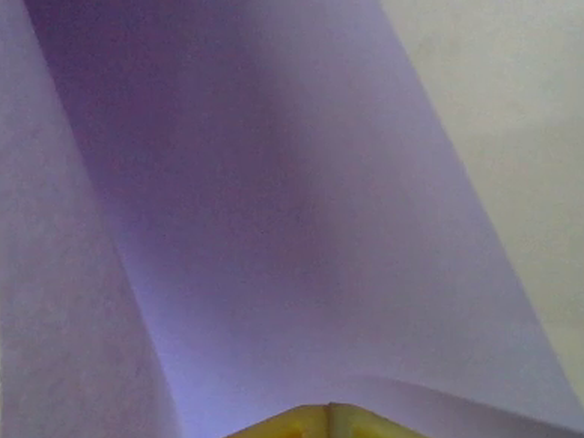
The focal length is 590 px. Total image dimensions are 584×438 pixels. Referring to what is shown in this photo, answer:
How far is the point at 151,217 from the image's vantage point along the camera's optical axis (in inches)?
5.96

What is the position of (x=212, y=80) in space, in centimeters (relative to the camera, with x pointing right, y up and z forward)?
(-1.4, 2.4, 10.3)

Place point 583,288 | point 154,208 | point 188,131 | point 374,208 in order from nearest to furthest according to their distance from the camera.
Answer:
point 583,288, point 374,208, point 188,131, point 154,208

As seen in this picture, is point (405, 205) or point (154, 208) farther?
point (154, 208)

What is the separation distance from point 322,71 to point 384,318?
0.044 metres

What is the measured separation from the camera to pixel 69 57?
138 mm

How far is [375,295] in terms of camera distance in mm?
100

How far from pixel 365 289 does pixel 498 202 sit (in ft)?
0.116

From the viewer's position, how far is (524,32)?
60mm

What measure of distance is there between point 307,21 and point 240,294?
74 mm

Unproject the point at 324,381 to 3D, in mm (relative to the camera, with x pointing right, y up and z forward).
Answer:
(7, -36, 129)

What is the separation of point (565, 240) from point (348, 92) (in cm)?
3.4

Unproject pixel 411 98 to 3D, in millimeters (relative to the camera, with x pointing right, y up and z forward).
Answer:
(15, 15, 74)

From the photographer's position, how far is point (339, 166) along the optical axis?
9.1 centimetres

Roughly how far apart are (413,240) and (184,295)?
9.1cm

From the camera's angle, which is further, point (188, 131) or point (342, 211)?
point (188, 131)

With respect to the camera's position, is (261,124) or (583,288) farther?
(261,124)

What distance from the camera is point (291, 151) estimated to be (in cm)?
9.7

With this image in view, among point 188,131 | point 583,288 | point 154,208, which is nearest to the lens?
point 583,288

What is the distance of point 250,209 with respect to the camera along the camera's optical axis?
116 millimetres

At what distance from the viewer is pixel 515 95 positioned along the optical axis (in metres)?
0.064

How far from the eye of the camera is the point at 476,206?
0.075m

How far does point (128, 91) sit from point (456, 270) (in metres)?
0.080
